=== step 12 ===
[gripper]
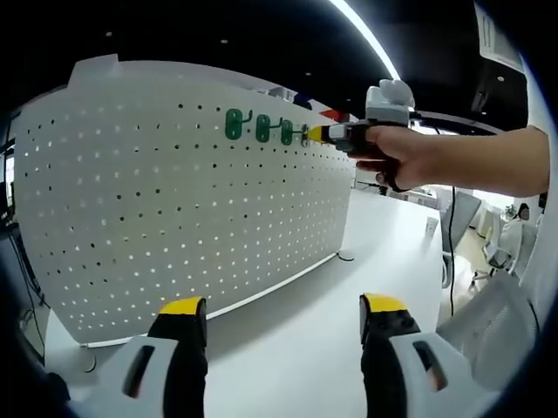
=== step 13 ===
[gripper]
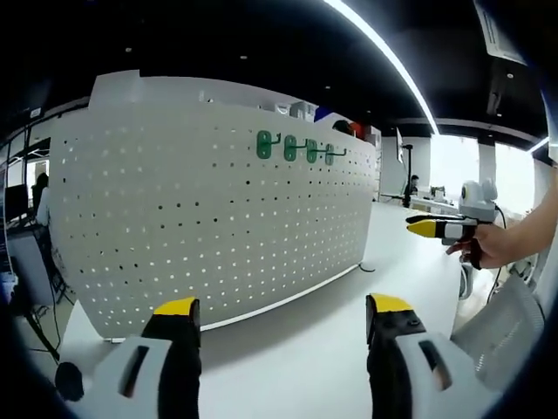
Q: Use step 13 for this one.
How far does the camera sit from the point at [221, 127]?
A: 9.0 inches.
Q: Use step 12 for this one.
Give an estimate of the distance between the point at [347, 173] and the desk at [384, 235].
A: 16.0 inches.
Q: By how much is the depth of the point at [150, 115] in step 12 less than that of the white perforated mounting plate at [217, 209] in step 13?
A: 4.1 inches.
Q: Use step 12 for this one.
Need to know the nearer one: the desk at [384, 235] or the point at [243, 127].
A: The point at [243, 127].
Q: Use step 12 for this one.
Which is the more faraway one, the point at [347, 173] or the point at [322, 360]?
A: The point at [347, 173].
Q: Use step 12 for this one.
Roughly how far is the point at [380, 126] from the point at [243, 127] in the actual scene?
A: 7.6 inches.
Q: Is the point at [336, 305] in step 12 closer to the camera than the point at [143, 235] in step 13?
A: No.
